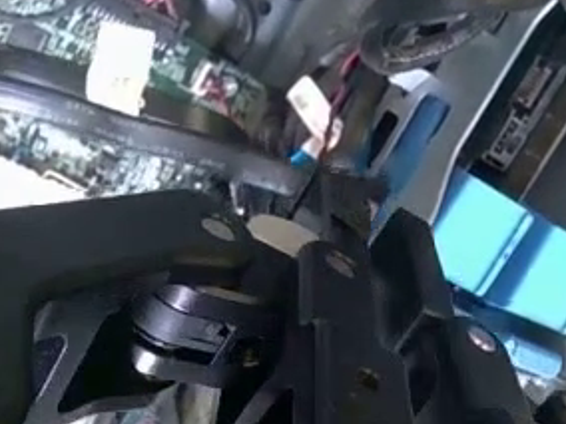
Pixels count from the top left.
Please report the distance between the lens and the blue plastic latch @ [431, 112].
0.225m
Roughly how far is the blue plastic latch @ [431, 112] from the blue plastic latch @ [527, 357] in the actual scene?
0.074m
